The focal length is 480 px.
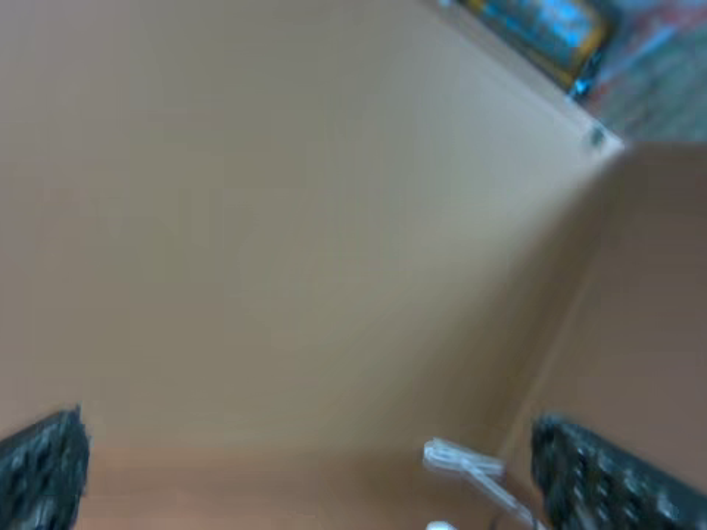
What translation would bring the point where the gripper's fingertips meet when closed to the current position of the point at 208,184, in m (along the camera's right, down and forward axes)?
(-0.157, -0.125, 0.435)

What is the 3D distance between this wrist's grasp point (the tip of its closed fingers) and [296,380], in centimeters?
60.3

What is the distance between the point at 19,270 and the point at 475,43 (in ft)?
2.011

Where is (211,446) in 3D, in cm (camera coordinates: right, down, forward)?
(-19.5, 24.9, 63.9)

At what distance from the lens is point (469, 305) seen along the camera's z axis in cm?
80.6

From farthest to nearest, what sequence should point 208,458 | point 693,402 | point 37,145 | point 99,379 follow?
point 693,402 > point 208,458 > point 99,379 > point 37,145

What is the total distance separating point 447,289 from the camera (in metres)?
0.769

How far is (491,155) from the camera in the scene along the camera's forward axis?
72.5 centimetres

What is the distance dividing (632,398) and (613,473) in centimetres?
90.4

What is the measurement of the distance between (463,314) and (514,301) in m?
0.116

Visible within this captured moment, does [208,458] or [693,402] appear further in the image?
[693,402]

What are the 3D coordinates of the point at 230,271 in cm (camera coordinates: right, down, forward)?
(-15.1, 0.8, 57.7)

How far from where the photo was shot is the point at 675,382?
0.801m

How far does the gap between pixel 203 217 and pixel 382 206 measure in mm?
243

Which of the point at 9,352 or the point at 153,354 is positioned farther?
the point at 153,354

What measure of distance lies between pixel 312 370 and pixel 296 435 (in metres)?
0.109

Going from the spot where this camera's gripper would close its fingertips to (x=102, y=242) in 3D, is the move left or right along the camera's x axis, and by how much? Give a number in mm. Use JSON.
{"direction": "left", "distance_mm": 262}

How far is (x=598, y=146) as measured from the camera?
839 millimetres

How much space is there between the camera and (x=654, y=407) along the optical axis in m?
0.815

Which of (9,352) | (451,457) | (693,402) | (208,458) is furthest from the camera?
(451,457)

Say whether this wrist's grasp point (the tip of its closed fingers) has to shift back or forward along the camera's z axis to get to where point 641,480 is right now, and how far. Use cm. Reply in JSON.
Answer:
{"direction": "back", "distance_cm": 2.5}

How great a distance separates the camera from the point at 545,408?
37.05 inches

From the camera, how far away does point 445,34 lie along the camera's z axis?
0.617 metres

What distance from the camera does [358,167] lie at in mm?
619

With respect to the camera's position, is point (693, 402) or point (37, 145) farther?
point (693, 402)

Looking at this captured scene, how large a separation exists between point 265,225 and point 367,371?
0.296 meters

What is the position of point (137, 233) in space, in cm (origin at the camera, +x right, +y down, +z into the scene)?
(-23.8, -3.5, 50.9)
